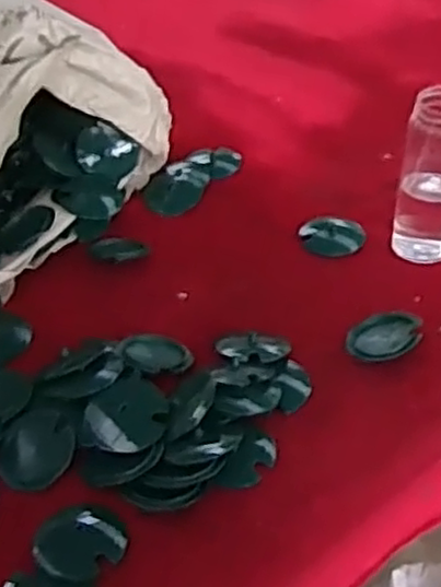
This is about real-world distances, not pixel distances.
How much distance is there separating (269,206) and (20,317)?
0.355 m

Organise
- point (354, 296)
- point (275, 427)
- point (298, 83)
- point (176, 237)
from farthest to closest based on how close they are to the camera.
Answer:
point (298, 83) → point (176, 237) → point (354, 296) → point (275, 427)

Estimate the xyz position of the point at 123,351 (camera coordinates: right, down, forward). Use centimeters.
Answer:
(-9.7, 5.8, 74.4)

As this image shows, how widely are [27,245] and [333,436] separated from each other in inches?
16.74

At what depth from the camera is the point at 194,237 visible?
3.083ft

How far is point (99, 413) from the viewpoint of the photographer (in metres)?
0.716

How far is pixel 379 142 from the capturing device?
1.050 meters

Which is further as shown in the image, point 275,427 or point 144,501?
point 275,427

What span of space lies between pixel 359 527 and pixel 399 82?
0.819m

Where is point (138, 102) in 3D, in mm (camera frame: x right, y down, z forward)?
(-101, -234, 955)

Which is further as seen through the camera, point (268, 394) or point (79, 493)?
point (268, 394)

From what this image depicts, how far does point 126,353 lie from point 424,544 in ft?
2.887

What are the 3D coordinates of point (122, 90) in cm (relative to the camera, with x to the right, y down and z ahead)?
(-12.0, -24.5, 94.2)

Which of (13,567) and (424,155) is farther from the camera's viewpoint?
(424,155)

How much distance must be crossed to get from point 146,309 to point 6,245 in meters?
0.185

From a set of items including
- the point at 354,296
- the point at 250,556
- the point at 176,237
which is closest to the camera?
the point at 250,556

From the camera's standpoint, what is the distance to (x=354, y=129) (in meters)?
1.079

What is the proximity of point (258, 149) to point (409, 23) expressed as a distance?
18.53 inches

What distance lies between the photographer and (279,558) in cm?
59.0

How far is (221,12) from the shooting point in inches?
55.31

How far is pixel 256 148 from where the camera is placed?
108.3cm

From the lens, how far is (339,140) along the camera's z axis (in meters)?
1.066

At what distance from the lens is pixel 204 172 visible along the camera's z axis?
1044mm
